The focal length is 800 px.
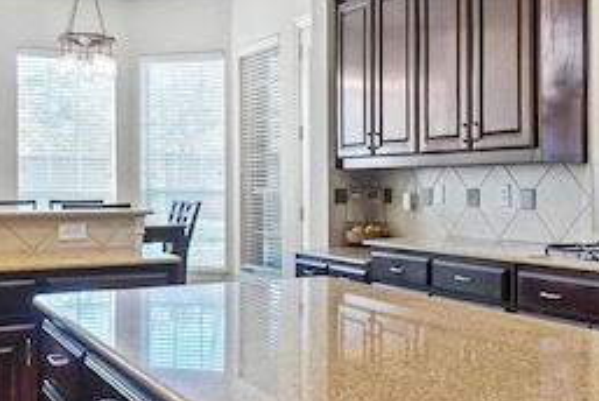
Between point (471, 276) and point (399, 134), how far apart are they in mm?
1142

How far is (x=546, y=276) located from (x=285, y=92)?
363cm

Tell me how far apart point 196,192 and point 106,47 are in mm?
1915

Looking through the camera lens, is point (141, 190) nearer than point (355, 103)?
No

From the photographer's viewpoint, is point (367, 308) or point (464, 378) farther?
point (367, 308)

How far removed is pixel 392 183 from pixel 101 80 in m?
3.35

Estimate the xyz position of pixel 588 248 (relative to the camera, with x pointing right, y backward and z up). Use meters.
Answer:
(1.21, -3.28, -0.20)

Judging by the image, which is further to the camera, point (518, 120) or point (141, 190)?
point (141, 190)

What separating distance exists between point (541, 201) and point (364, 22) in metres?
1.51

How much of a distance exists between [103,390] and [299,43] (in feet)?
15.8

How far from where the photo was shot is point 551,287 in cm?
302

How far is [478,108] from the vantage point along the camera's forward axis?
3.78 meters

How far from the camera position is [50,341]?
7.00ft

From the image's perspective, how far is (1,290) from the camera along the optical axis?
127 inches

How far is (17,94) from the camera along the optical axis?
7058mm

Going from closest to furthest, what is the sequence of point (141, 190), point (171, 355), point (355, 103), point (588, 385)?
point (588, 385) < point (171, 355) < point (355, 103) < point (141, 190)

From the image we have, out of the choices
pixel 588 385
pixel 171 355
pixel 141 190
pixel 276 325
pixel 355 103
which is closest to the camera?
pixel 588 385

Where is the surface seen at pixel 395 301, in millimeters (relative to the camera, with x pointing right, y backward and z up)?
(253, -2085, -265)

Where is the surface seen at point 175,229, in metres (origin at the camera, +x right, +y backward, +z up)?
(-0.86, -5.73, -0.21)

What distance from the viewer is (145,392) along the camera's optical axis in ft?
4.62

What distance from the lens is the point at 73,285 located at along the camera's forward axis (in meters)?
3.37

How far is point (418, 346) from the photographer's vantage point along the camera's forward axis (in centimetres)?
153

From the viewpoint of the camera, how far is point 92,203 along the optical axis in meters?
6.57
